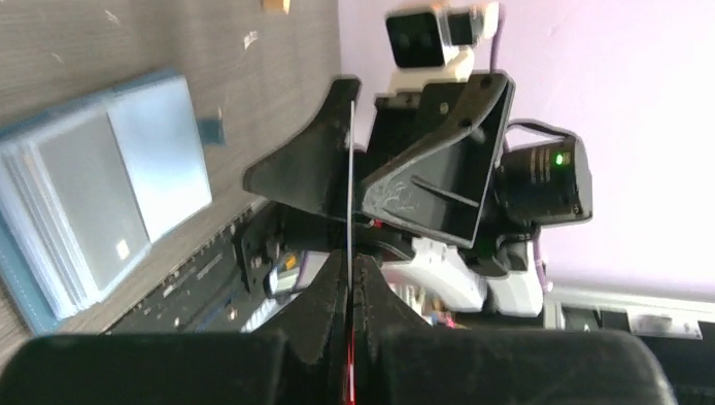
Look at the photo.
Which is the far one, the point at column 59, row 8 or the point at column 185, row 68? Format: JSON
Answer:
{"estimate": "point at column 185, row 68"}
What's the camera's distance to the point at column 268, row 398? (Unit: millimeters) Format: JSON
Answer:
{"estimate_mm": 32}
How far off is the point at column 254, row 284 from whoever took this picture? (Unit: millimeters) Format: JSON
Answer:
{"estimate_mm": 434}
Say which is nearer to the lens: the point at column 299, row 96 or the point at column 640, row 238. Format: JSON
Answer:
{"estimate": "point at column 299, row 96"}
